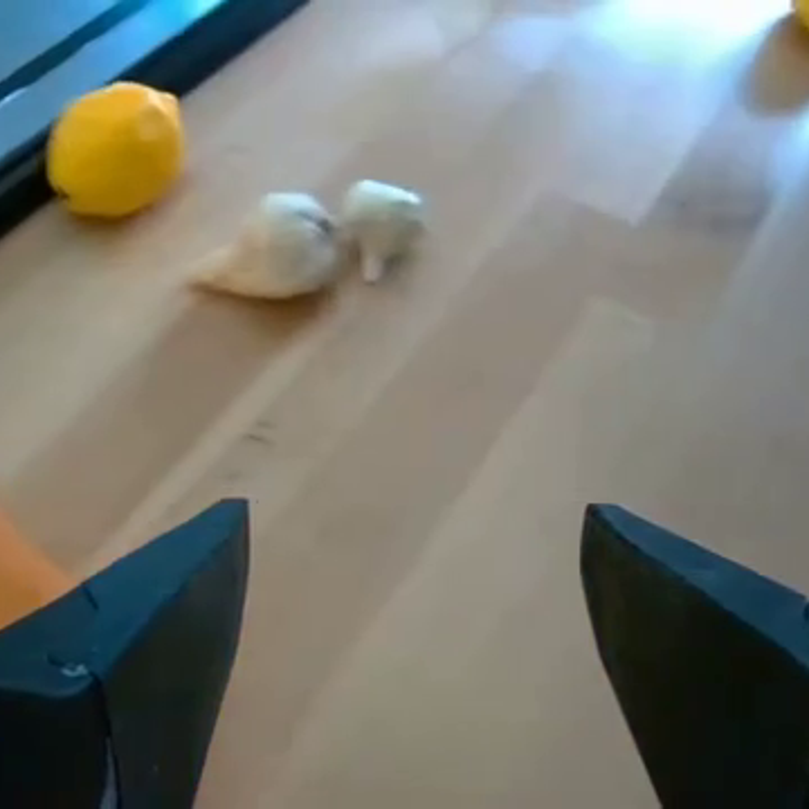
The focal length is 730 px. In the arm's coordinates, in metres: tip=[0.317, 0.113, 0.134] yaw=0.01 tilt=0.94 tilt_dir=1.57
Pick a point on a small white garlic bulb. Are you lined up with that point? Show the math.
Small white garlic bulb: at (385, 216)
Where the gripper would land if it went straight down: (357, 725)
Offset right in the image ≈ 0.013 m
Offset up in the image ≈ 0.197 m
Image right, in the arm's axes = (cos(yaw), sin(yaw)) = (cos(0.01), sin(0.01)) = (1.000, 0.010)
Image up, in the arm's axes = (-sin(yaw), cos(yaw)) = (-0.010, 1.000)
Move = offset right × image right + offset up × image up = 0.013 × (1.000, 0.010) + 0.197 × (-0.010, 1.000) = (0.011, 0.197) m
New position = tip + move = (0.317, 0.113) + (0.011, 0.197) = (0.328, 0.310) m
Distance to move = √(0.011² + 0.197²) = 0.197 m
Lined up (within 0.02 m)? 0.197 ≥ 0.02, so no
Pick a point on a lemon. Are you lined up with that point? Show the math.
Lemon: at (115, 138)
Where the gripper would land if it went straight down: (357, 725)
Offset right in the image ≈ -0.105 m
Offset up in the image ≈ 0.227 m
Image right, in the arm's axes = (cos(yaw), sin(yaw)) = (cos(0.01), sin(0.01)) = (1.000, 0.010)
Image up, in the arm's axes = (-sin(yaw), cos(yaw)) = (-0.010, 1.000)
Move = offset right × image right + offset up × image up = -0.105 × (1.000, 0.010) + 0.227 × (-0.010, 1.000) = (-0.107, 0.226) m
New position = tip + move = (0.317, 0.113) + (-0.107, 0.226) = (0.210, 0.339) m
Distance to move = √((-0.107)² + 0.226²) = 0.250 m
Lined up (within 0.02 m)? 0.250 ≥ 0.02, so no
